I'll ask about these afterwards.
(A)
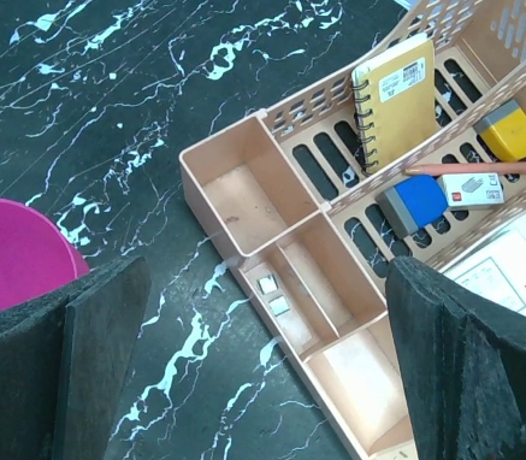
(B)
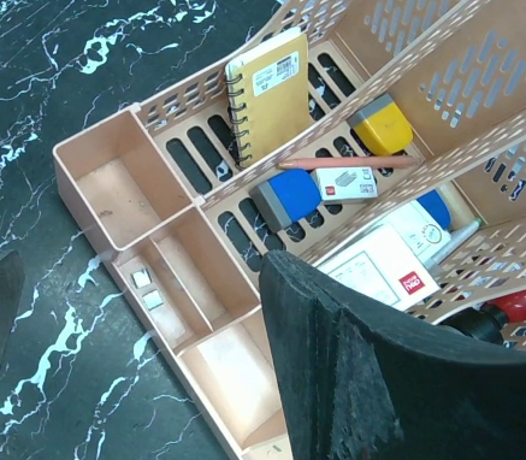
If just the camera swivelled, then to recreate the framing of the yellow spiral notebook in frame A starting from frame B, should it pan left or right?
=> left
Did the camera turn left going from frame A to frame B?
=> no
